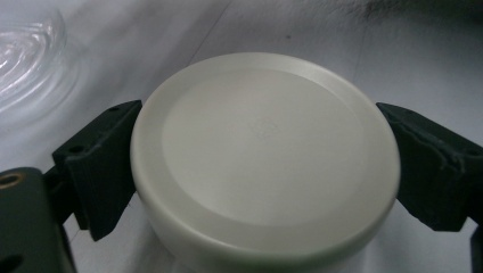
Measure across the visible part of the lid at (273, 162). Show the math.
True size ≈ 7.7 cm
Endpoints: (131, 162), (399, 162)
Size in the image = 399 - 131 = 268 px
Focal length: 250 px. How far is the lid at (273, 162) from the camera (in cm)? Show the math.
Distance from the camera = focal length × true size / size in the image = 250 × 7.7 / 268 = 7.2 cm
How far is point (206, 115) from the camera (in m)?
0.081
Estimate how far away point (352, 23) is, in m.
0.166
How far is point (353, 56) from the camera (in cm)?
15.2
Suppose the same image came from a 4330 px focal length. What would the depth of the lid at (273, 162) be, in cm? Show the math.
Distance from the camera = focal length × true size / size in the image = 4330 × 7.7 / 268 = 124.4 cm
